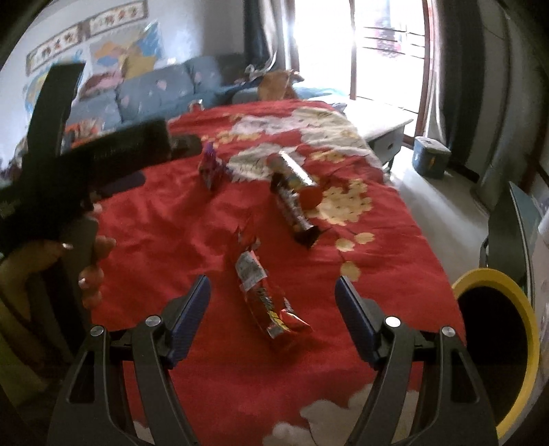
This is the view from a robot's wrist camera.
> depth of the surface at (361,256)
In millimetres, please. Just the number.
159
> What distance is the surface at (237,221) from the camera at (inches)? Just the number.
8.1
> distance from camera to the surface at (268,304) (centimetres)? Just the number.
12.7
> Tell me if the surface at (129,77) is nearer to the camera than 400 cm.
Yep.
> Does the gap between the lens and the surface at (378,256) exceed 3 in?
Yep.
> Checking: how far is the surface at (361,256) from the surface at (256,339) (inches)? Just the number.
4.0
